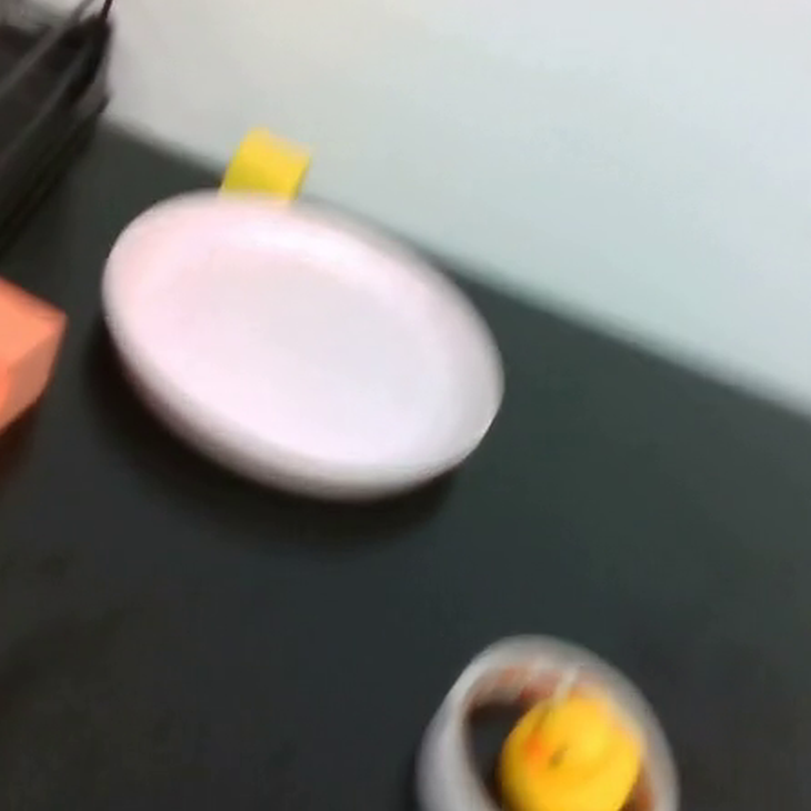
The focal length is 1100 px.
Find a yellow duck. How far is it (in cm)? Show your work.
Pixel: (560, 748)
Edges: (502, 748), (640, 748)
Span in the image = 640 - 502 = 138 px
Physical span: about 5.3 cm
Distance = focal length * physical span / span in the image = 1100 * 5.3 / 138 = 42.2 cm
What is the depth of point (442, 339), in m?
0.59
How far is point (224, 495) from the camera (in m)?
0.46
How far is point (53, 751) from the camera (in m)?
0.35
